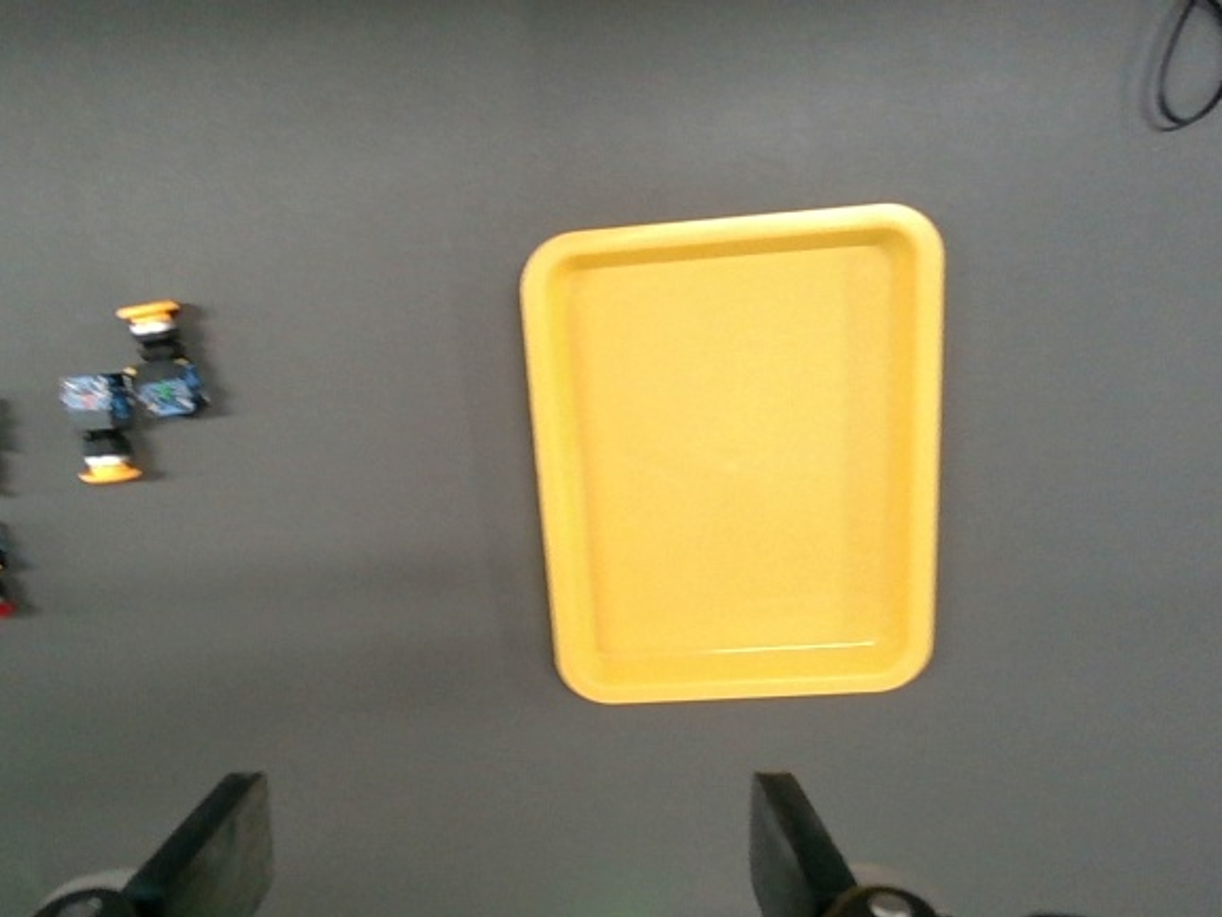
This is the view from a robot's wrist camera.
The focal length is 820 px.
The yellow tray at [737, 457] has a width of 268 mm.
Judging by eye, the yellow tray at [737, 457] is 577 mm from the camera.
